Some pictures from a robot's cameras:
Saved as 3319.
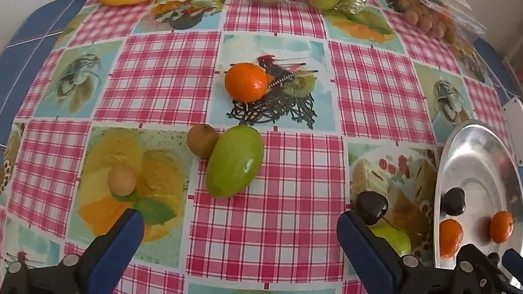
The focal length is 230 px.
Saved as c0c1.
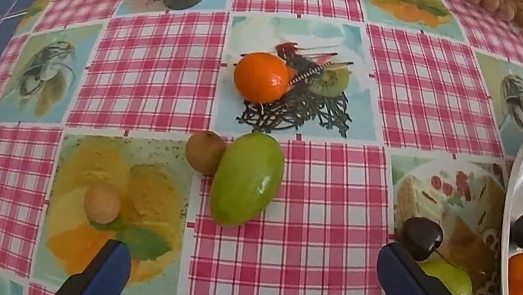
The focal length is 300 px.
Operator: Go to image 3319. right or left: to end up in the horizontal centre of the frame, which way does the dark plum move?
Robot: left
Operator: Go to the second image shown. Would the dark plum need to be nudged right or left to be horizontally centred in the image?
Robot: left
